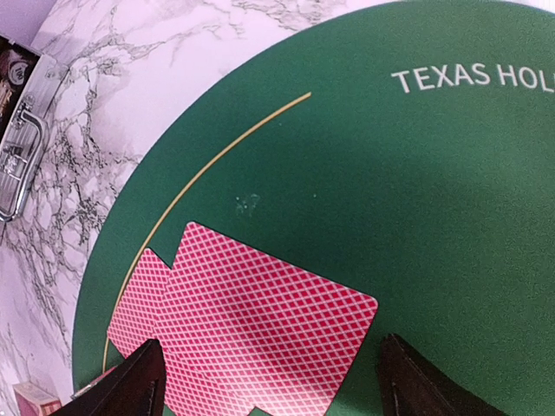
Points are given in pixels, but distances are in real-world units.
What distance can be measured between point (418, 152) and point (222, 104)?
0.299 feet

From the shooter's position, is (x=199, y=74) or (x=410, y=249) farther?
(x=199, y=74)

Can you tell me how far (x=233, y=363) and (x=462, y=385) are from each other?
93mm

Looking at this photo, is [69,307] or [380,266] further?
[69,307]

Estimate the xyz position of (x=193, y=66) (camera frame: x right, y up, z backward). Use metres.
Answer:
(-0.043, 0.079, -0.153)

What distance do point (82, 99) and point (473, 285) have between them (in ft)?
0.890

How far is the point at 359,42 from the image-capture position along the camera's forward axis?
0.117 meters

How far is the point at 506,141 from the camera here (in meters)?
0.089

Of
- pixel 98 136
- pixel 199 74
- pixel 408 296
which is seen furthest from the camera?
pixel 98 136

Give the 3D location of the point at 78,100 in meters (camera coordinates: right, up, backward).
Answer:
(-0.156, 0.085, -0.198)

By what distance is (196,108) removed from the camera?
0.471ft

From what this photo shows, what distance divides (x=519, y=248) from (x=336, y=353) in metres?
0.079

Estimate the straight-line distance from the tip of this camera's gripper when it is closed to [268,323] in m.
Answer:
0.019

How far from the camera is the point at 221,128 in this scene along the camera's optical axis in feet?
0.444

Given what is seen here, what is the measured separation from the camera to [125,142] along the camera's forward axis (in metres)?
0.163

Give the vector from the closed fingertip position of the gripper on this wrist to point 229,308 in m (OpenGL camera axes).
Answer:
(-0.018, 0.009, -0.025)

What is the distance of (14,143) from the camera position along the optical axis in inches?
7.75

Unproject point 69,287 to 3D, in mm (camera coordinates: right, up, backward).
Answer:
(-136, -55, -166)

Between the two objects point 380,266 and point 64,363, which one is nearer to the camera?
point 380,266

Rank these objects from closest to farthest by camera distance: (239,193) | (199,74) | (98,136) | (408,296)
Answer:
1. (408,296)
2. (239,193)
3. (199,74)
4. (98,136)

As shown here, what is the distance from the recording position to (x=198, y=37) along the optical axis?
0.516 feet

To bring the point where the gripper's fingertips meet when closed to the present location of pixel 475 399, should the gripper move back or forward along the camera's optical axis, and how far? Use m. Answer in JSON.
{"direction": "back", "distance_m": 0.044}

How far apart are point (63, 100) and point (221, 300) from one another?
228 mm

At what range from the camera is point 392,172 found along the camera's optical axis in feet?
0.343

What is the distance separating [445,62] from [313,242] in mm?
94

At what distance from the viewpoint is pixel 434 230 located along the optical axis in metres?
0.096

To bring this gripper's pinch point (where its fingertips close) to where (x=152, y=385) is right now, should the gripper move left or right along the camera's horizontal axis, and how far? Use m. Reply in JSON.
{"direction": "left", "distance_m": 0.040}
